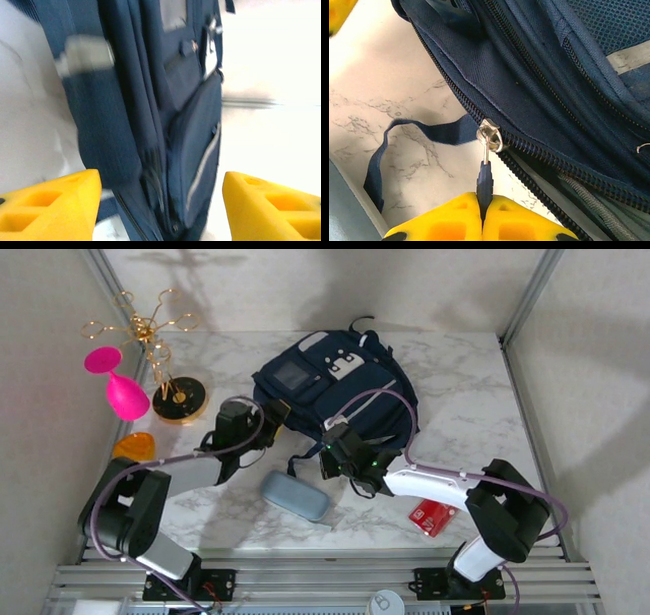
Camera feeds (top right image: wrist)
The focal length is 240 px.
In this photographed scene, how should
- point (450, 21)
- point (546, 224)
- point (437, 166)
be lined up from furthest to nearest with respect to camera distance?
point (437, 166) > point (450, 21) > point (546, 224)

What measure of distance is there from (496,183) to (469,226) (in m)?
0.11

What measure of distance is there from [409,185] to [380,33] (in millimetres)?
151

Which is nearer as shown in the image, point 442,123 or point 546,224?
point 546,224

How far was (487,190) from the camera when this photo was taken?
8.7cm

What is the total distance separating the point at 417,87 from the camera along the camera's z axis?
0.673 feet

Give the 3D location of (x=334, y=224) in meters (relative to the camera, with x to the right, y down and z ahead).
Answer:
(-0.096, 0.065, 0.144)

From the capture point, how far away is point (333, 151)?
19.8cm

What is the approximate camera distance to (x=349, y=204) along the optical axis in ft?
0.50

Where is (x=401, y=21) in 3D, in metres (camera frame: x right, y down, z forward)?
(-0.086, -0.097, 0.229)

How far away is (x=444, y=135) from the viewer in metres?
0.19

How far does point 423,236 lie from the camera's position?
0.207 feet

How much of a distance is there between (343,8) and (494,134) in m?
0.12

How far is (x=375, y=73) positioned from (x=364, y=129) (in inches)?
2.10

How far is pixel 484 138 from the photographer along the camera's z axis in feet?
0.34

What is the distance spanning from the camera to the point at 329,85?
0.719 feet

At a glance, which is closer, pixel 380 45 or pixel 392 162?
pixel 392 162

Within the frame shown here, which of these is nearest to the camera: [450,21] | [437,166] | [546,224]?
[546,224]

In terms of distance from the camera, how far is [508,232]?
72mm

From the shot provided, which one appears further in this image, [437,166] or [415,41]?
[415,41]

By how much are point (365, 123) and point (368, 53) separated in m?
0.07

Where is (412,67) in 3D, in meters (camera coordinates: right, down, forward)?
(-0.070, -0.048, 0.212)

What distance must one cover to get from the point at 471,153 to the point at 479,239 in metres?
0.12
